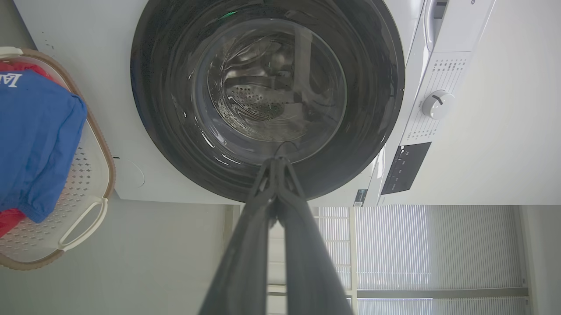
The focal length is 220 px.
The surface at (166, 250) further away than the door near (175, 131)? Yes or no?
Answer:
Yes.
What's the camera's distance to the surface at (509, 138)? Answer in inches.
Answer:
19.1
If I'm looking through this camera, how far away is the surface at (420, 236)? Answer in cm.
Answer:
176.5
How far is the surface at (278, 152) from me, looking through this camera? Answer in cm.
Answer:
52.5
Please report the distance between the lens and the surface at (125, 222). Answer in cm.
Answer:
68.7
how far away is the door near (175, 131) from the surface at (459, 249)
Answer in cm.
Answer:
226.3
